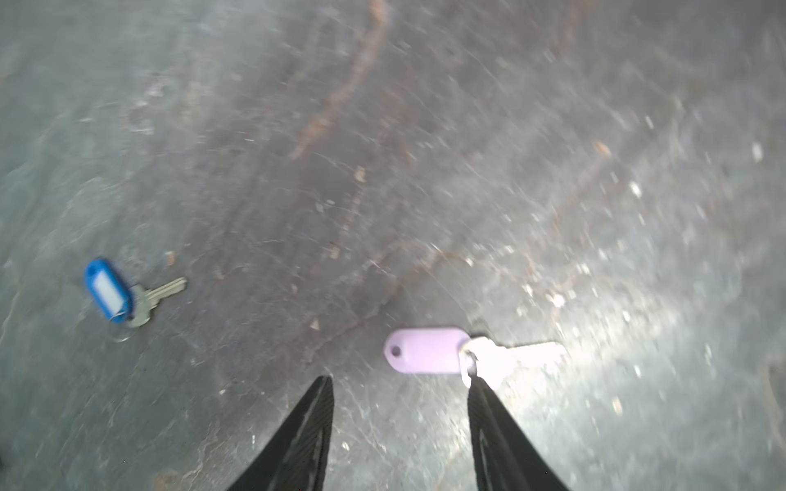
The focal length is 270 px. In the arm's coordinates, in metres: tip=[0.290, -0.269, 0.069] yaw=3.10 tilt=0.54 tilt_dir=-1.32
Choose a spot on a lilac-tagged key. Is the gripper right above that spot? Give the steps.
Lilac-tagged key: pixel (429, 351)
Where the gripper would land: (414, 339)
Gap right in the picture ≈ 0.008 m
Gap up in the picture ≈ -0.006 m
Picture right, in the arm's axes = (cos(yaw), sin(yaw)) = (cos(3.10), sin(3.10)) = (-0.999, 0.042)
Picture up, in the arm's axes = (-sin(yaw), cos(yaw)) = (-0.042, -0.999)
Move = gap right × picture right + gap up × picture up = 0.008 × (-0.999, 0.042) + (-0.006) × (-0.042, -0.999) = (-0.008, 0.006) m
New position = tip + move = (0.290, -0.269) + (-0.008, 0.006) = (0.282, -0.263) m
Distance to move = √((-0.008)² + 0.006²) = 0.010 m
Lined up (within 0.02 m)? 0.010 < 0.02, so yes
